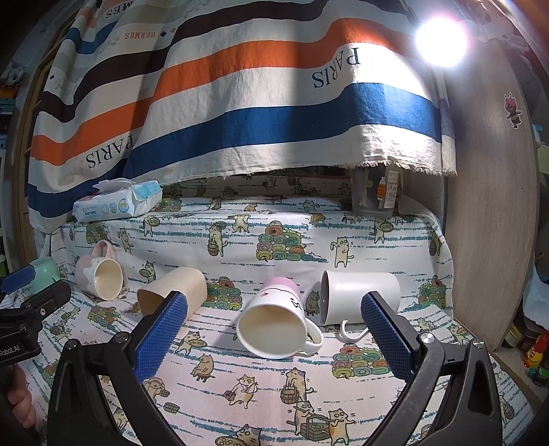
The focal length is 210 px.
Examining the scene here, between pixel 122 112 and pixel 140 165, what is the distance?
0.447 feet

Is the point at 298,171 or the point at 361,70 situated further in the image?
the point at 298,171

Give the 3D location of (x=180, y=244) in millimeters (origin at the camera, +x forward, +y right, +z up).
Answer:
(329, -157, -23)

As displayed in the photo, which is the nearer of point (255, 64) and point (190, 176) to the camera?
point (255, 64)

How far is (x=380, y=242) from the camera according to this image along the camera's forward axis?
1.038ft

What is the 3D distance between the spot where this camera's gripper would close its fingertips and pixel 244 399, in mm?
135

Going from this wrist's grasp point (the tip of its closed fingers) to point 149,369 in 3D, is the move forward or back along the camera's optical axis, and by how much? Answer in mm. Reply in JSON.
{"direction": "back", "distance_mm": 72}

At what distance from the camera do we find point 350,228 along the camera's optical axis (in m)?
0.31

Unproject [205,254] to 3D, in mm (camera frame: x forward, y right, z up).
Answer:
(330, -113, -38)

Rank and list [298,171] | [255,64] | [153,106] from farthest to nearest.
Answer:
[298,171] > [153,106] > [255,64]

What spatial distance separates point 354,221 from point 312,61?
0.973 feet

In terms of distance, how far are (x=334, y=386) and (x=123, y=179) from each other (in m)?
0.49

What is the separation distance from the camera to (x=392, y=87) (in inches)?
8.09

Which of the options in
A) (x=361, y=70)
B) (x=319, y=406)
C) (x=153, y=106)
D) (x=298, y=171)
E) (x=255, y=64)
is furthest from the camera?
(x=298, y=171)

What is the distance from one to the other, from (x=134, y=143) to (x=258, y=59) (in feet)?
1.08

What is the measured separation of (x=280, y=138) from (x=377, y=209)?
0.20 metres

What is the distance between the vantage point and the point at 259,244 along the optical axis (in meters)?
0.32

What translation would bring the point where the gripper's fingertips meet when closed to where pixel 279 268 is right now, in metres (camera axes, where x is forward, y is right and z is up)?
(0.203, 0.007, -0.022)

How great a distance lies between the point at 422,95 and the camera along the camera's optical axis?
206 mm

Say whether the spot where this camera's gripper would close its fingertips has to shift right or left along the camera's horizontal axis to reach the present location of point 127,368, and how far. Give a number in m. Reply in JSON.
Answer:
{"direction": "left", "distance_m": 0.049}

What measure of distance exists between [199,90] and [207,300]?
388 mm

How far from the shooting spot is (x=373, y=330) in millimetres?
87

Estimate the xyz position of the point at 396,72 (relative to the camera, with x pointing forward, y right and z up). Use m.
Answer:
(0.201, 0.177, 0.232)

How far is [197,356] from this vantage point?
0.21 m

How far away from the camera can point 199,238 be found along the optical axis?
324mm

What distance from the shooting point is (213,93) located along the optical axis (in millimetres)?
311
